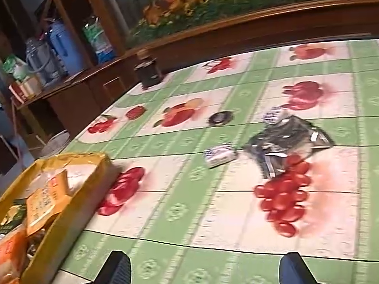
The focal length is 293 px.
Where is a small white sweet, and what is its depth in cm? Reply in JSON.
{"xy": [219, 154], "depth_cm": 32.2}
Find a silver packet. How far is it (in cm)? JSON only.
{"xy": [286, 139], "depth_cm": 27.8}
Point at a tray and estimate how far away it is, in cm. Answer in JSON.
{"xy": [72, 229], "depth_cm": 31.2}
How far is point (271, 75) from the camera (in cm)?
47.5
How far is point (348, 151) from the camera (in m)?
0.27
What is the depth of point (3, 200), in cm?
38.9
